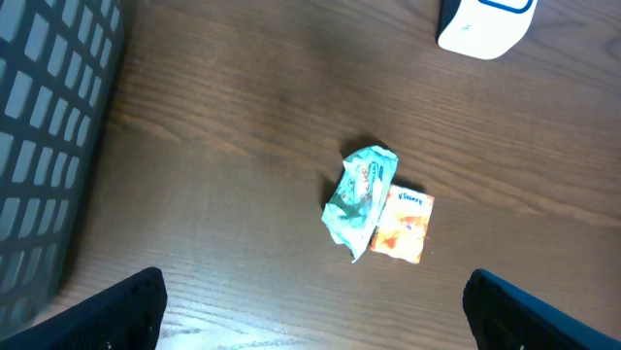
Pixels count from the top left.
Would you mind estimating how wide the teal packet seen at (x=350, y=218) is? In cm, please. It measures about 4.8 cm.
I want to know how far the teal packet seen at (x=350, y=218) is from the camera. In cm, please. It's 31.4 cm away.
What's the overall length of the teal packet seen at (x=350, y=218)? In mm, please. I'd say 109 mm.
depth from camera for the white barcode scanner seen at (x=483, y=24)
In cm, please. Depth: 35.6 cm.
